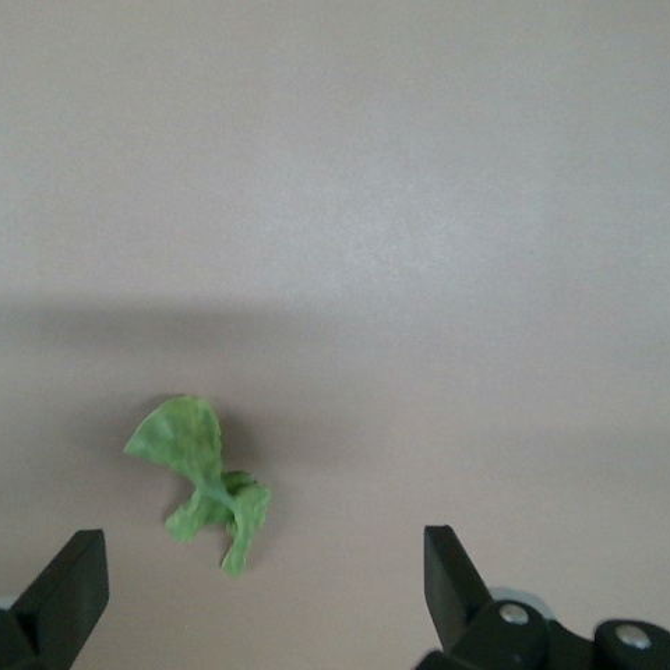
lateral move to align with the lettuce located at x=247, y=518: 2.3cm to the left.
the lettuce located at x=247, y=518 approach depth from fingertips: 18.5cm.
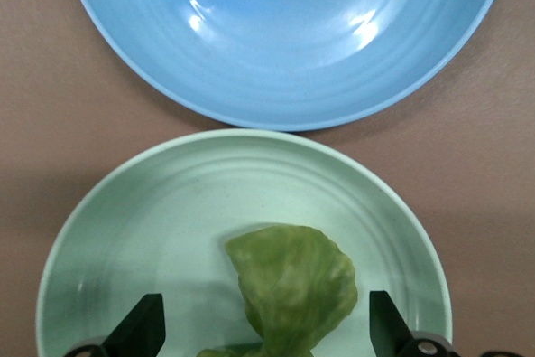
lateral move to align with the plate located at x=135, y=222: 6.8cm to the left.
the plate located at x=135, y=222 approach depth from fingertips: 1.6cm.
